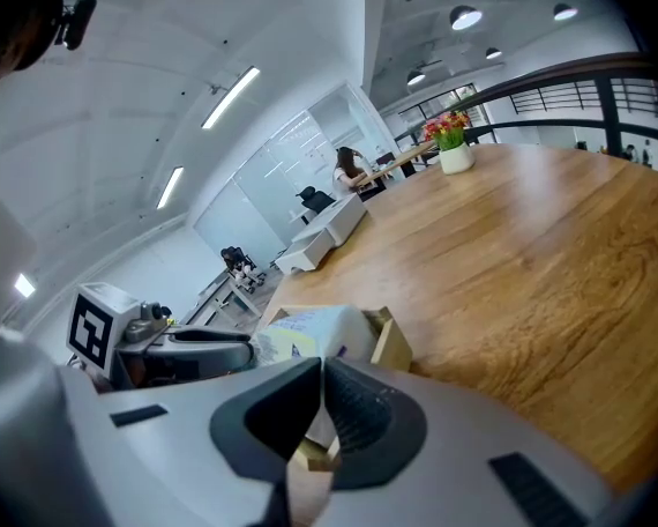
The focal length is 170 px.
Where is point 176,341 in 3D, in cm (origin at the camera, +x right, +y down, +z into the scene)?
(-15.2, 7.7, 12.8)

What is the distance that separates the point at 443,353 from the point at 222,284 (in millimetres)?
2370

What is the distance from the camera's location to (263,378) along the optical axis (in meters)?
0.07

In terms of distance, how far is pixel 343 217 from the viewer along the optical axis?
547 mm

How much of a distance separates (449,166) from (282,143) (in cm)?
358.0

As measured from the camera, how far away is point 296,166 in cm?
325.6

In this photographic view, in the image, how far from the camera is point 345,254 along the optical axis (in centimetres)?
45.9

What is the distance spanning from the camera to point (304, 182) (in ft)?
11.11

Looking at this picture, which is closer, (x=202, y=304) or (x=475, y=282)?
(x=475, y=282)

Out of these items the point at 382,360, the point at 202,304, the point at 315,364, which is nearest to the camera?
the point at 315,364

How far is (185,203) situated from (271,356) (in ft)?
18.26

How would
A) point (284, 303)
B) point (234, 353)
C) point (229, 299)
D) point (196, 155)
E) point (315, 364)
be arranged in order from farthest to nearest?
point (229, 299)
point (196, 155)
point (284, 303)
point (234, 353)
point (315, 364)

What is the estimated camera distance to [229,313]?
11.465 feet

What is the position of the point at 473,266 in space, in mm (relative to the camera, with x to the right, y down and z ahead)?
(193, 2, 195)

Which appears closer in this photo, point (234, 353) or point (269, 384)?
point (269, 384)

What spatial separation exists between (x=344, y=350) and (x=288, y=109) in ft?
13.39

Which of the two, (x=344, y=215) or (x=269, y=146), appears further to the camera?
(x=269, y=146)

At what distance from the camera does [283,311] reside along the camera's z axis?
0.23 meters

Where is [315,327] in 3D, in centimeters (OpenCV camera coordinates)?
(-1.0, 4.7, 12.3)

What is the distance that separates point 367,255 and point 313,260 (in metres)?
0.15

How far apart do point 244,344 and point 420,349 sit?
7.26 inches

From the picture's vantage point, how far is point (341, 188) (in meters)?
1.97

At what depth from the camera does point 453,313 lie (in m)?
0.17
